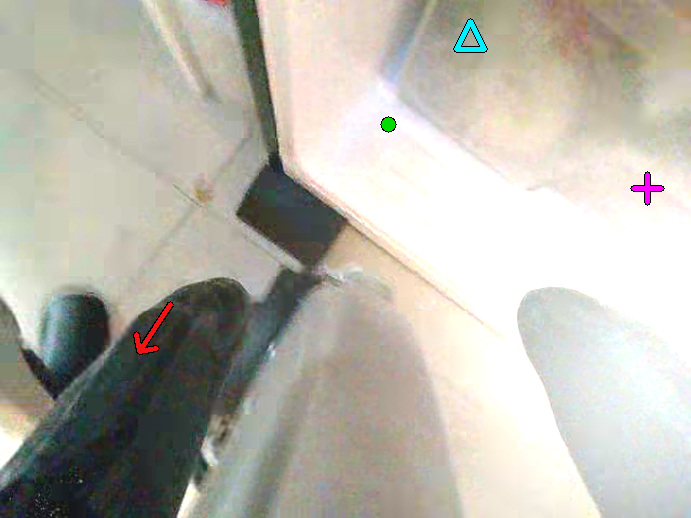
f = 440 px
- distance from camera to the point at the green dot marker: 377 mm
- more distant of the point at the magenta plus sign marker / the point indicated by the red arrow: the point at the magenta plus sign marker
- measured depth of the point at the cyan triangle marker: 301 mm
